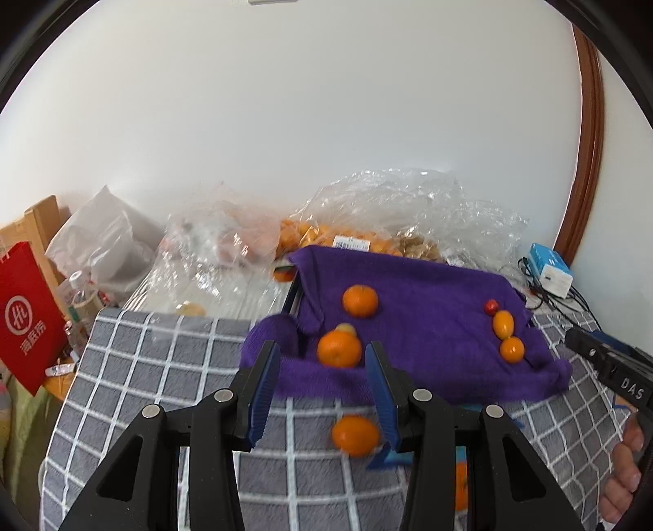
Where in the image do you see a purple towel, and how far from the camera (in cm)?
[429,294], 33.4 cm

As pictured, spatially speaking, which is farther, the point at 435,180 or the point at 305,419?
the point at 435,180

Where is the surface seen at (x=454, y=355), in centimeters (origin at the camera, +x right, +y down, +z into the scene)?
(14.7, 8.0, 24.6)

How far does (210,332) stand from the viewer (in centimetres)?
24.6

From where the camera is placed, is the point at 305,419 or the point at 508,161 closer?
the point at 305,419

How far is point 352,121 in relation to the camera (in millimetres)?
370

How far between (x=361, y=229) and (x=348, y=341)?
0.24 metres

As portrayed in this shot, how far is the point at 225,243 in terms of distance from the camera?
0.31m

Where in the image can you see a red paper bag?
(29, 315)

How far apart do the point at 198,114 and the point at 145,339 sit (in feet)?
1.32

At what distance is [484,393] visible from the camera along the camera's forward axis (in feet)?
0.62

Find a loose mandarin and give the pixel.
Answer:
(356, 435)

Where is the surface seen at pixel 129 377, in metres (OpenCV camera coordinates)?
(-0.196, 0.095, 0.186)

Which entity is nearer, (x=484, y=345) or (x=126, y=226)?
(x=484, y=345)

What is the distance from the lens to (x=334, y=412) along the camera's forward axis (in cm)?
19.5

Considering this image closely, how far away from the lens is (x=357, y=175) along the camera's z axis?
363mm

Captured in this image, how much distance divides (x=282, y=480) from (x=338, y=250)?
0.954ft

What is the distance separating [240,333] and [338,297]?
0.420 feet

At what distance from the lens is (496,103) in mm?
316

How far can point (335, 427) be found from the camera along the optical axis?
0.555 ft

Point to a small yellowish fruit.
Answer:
(346,328)
